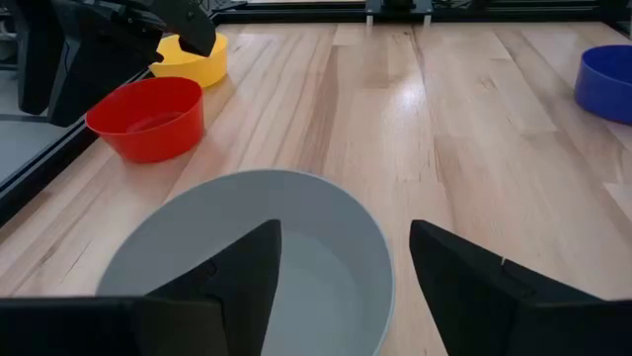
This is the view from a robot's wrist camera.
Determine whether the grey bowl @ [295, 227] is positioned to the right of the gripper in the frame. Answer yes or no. no
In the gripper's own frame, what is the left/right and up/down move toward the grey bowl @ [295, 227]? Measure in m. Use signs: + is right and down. [-0.028, 0.060]
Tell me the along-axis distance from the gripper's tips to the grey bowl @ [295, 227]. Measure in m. 0.119
